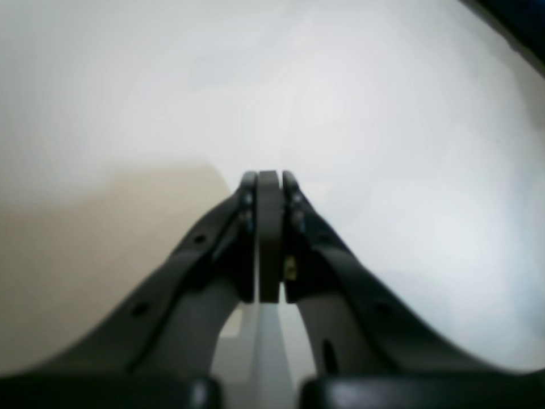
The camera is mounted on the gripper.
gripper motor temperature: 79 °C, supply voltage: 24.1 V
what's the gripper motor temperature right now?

the gripper motor is at 79 °C.

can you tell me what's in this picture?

a black gripper with its fingers close together points at a mostly bare, pale, shiny surface, with something dark in the top right corner.

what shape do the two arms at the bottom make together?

an upside-down v

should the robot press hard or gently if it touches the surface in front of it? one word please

gently

does the camera sit more than 6 centimetres from the table near (x=125, y=84)
(yes/no)

Yes

